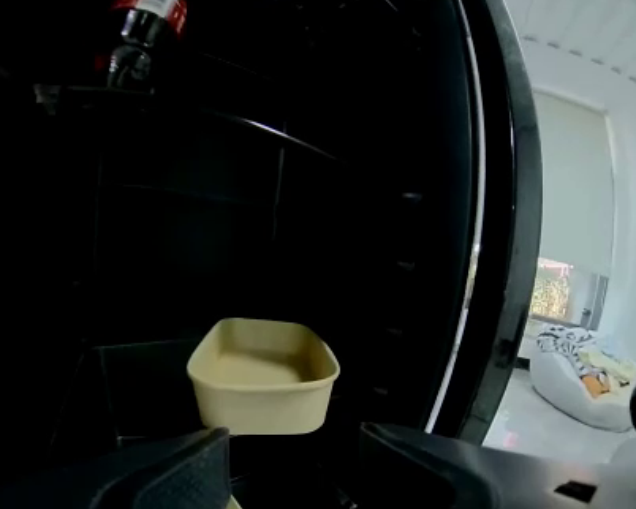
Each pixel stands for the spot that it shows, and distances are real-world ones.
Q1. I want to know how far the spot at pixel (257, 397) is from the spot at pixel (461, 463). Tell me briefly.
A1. About 0.097 m, straight-line.

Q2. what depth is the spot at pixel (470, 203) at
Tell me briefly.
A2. Around 0.174 m.

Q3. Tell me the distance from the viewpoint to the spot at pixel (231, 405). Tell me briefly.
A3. It's about 0.103 m away.

